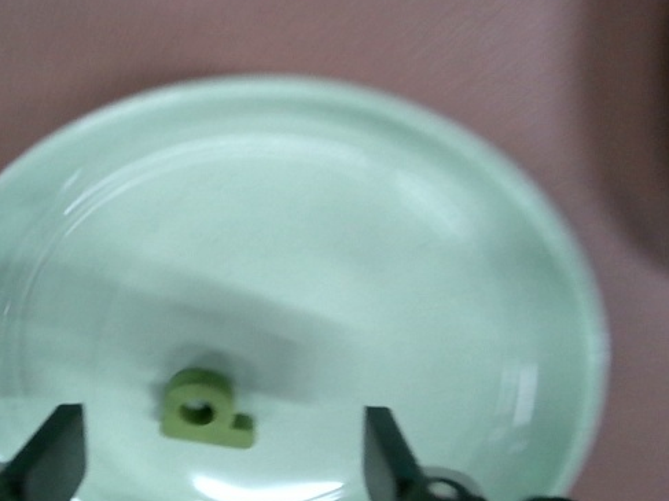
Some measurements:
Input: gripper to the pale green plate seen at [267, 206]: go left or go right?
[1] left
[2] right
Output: 2
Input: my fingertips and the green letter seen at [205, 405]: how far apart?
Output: 1.5 cm.
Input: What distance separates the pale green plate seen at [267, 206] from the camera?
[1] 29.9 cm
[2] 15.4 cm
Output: 2
